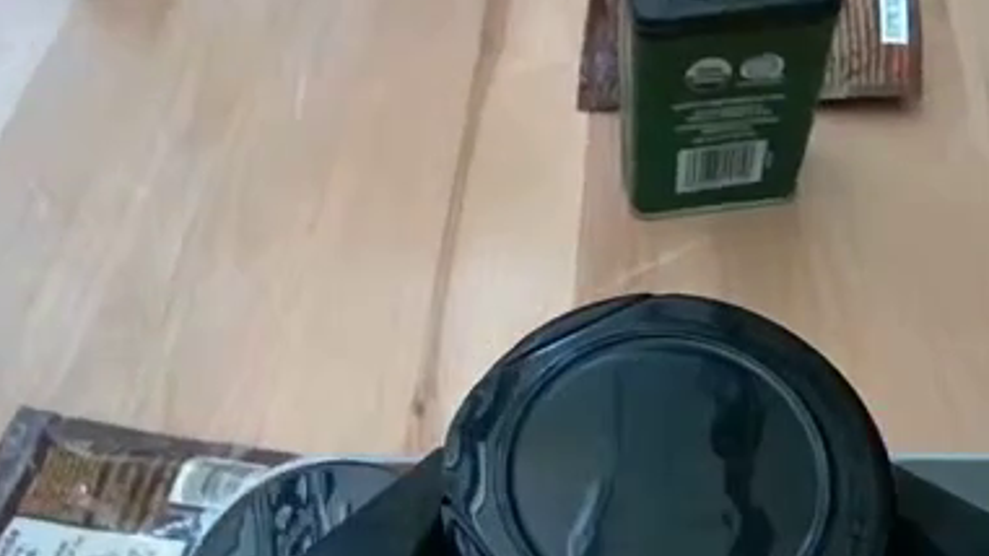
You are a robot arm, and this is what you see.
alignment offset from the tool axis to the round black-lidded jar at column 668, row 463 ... 0.0 cm to the right, 1.7 cm up
